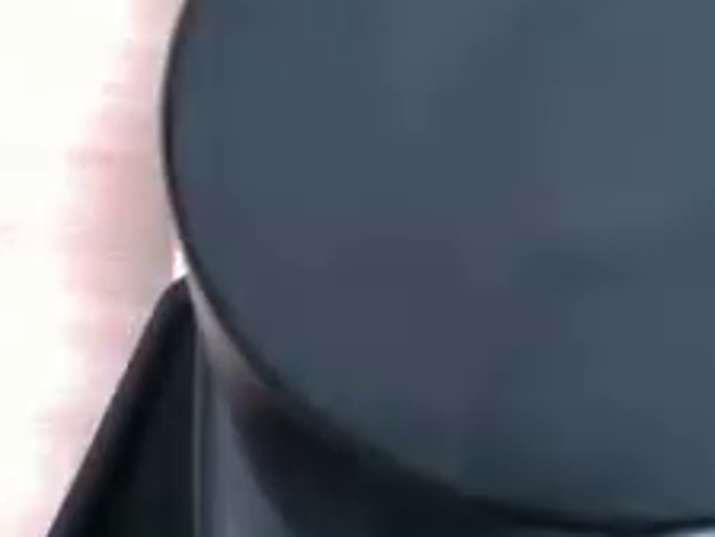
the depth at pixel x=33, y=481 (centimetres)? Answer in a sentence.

The camera is separated from pixel x=33, y=481 by 60.5 centimetres.

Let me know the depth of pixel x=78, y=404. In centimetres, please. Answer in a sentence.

In camera coordinates, pixel x=78, y=404 has a depth of 60.9 centimetres.

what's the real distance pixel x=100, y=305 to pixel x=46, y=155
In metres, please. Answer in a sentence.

The distance separating pixel x=100, y=305 and pixel x=46, y=155 is roughly 0.098 metres.

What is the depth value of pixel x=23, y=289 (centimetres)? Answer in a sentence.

Measured from the camera, pixel x=23, y=289 is 61.9 centimetres away.

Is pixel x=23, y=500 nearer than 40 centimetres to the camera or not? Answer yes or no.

no

